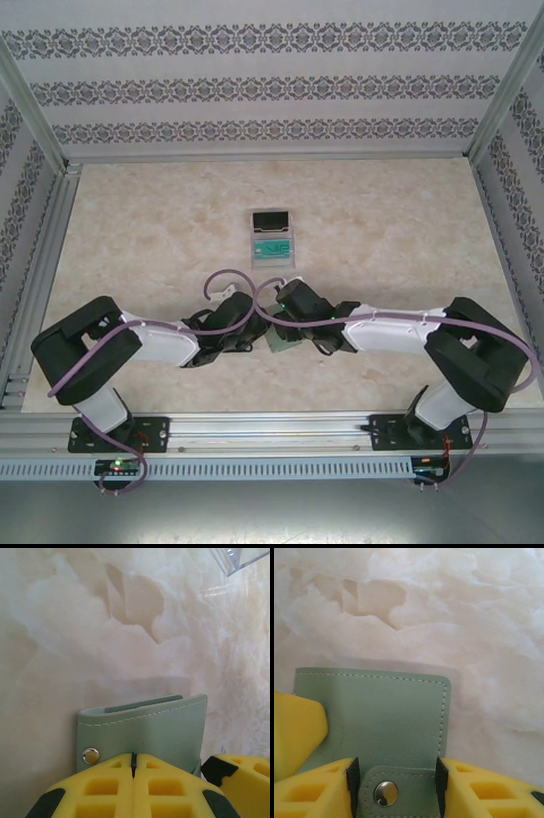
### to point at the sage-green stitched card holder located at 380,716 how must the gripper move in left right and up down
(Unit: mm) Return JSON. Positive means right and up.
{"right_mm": -8, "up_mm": 14}

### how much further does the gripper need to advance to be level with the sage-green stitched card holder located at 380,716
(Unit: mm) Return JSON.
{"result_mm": 18}

